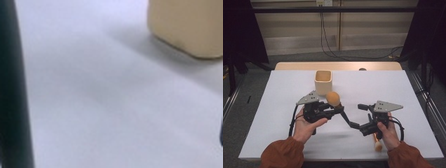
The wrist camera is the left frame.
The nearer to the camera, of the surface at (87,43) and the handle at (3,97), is the handle at (3,97).
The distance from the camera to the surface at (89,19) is 386 mm.
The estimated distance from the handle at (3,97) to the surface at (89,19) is 282 mm.
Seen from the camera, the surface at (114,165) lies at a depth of 231 mm.
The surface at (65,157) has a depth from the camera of 235 mm.
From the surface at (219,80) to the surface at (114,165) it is 118 mm.
